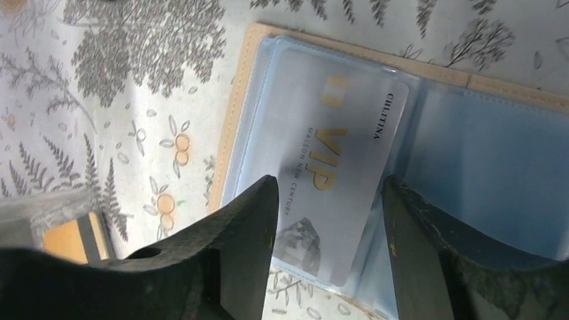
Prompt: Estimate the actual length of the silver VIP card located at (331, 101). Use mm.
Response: approximately 92 mm

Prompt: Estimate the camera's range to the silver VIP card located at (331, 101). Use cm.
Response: approximately 15.8 cm

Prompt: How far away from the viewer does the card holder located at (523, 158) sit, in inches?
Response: approximately 5.2 in

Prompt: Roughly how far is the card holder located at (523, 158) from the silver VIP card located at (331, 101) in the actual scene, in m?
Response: approximately 0.075 m

